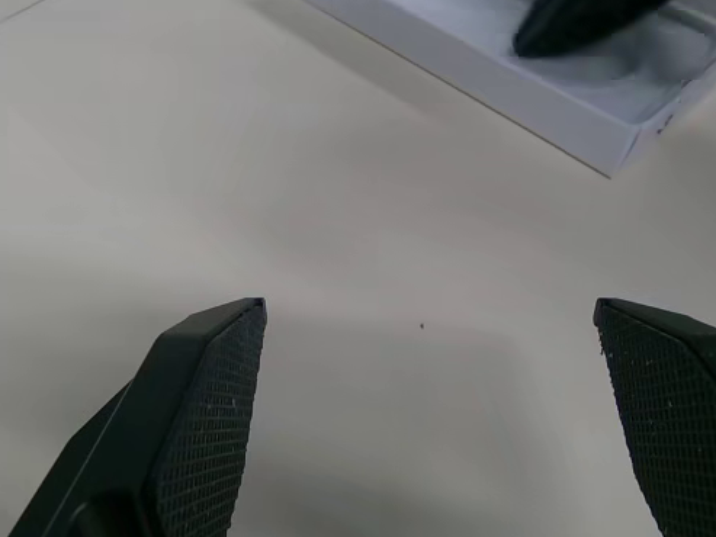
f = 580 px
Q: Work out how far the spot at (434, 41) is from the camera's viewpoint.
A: Its depth is about 21.0 centimetres.
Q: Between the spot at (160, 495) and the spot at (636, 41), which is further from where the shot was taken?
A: That would be the spot at (636, 41).
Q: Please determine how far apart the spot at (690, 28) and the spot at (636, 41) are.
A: My estimate is 2.6 centimetres.
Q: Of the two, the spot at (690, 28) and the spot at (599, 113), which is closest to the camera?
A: The spot at (599, 113) is nearer.
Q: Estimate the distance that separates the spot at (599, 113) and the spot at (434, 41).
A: ~6.7 centimetres
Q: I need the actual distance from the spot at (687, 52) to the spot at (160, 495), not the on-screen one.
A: The distance is about 24.3 centimetres.
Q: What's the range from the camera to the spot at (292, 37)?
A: 22.6 centimetres from the camera.
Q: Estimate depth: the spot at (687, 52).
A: 21.7 centimetres or so.
